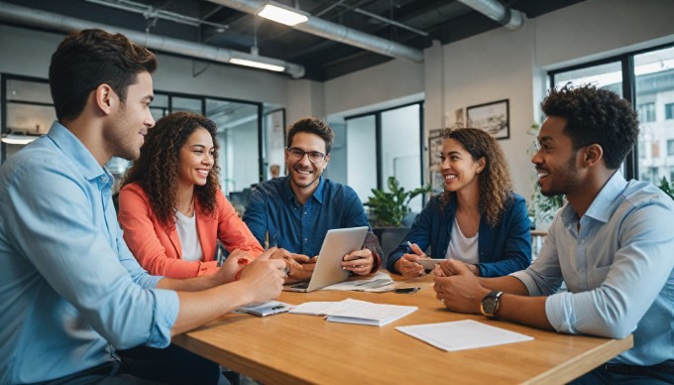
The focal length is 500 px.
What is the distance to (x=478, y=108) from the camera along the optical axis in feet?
21.7

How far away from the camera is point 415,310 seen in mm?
1485

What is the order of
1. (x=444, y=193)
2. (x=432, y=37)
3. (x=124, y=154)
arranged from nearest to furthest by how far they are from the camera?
(x=124, y=154) < (x=444, y=193) < (x=432, y=37)

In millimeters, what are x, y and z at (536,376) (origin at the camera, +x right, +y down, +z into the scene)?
(363, 335, 905)

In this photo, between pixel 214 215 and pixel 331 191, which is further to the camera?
pixel 331 191

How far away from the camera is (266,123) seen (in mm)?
9977

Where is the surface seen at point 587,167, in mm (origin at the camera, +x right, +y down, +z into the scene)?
(754, -76, 1499)

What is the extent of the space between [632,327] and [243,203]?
6027mm

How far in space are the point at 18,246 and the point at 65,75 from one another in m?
0.47

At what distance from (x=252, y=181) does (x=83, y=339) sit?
847cm

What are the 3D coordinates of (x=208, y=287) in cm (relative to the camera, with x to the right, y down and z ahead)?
(-42, 31, 164)

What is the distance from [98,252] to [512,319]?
1.03 metres

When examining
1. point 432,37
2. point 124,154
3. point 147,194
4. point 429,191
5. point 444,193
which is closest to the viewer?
point 124,154

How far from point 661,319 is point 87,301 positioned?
1.47 m

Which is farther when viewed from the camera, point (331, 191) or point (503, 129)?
point (503, 129)

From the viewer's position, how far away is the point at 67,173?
1.15 m

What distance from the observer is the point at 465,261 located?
7.98 feet

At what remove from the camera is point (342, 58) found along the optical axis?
8.65 meters

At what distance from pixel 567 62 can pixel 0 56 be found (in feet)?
23.5

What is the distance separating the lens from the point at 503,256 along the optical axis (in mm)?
2346

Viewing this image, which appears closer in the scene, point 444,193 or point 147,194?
point 147,194

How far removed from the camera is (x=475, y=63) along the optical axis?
6660 mm

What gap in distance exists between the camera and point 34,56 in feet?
22.3
